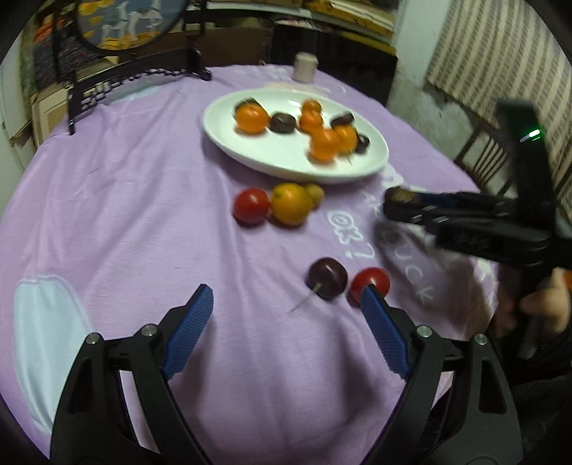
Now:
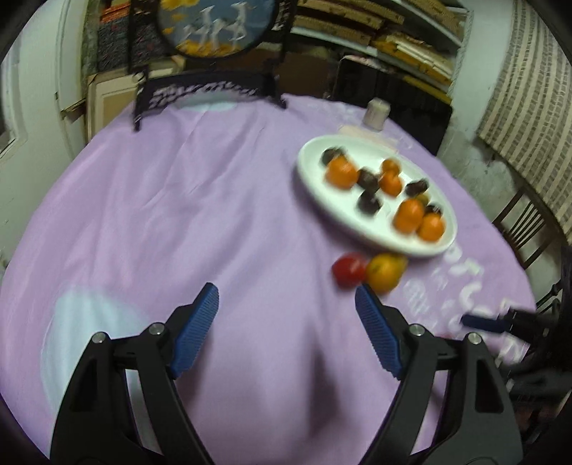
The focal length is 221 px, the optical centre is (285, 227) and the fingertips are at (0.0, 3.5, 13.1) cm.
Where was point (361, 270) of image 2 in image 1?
[265, 203]
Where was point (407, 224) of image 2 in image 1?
[324, 152]
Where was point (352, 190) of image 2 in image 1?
[266, 133]
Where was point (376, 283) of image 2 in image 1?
[283, 210]
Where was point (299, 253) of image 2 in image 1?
[204, 200]
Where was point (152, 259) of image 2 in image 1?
[79, 235]
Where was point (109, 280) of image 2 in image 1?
[49, 263]
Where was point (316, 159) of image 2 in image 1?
[227, 112]
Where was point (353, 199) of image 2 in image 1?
[266, 140]
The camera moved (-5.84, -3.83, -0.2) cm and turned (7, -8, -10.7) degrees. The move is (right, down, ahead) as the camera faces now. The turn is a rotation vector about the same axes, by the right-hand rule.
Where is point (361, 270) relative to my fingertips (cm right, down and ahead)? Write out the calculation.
Same point in image 1: (265, 203)
Lens distortion: too large to triangulate
Depth ≈ 18.3 cm
Right of the camera ≈ 6.6 cm
Down from the camera ≈ 3.8 cm
From the fingertips = (right, down, depth) − fingertips = (6.6, 3.8, 18.3) − (0.0, 3.5, 13.1) = (6.6, 0.3, 5.2) cm
Between the fingers? no
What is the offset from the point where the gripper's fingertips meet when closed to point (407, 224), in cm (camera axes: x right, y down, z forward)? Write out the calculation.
Same point in image 1: (324, 152)
Lens distortion: too large to triangulate
Depth ≈ 24.1 cm
Right of the camera ≈ 14.8 cm
Down from the camera ≈ -0.3 cm
From the fingertips = (right, down, depth) − fingertips = (14.8, -0.3, 24.1) − (0.0, 3.5, 13.1) = (14.8, -3.8, 11.0) cm
Between the fingers? no
